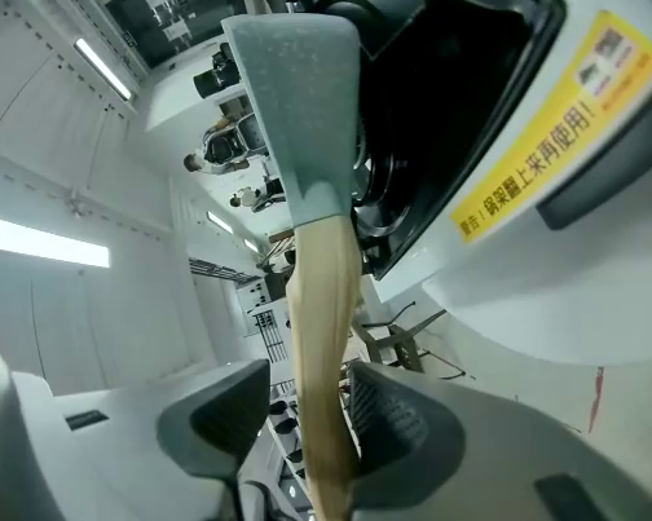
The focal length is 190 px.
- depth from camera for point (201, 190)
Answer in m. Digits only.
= 3.467
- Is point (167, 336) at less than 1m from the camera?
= no
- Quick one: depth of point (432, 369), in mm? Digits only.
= 1654
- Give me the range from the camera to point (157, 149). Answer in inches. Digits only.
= 84.8
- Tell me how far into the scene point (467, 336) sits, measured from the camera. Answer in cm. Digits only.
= 110.1
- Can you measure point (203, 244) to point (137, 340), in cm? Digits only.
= 255.2
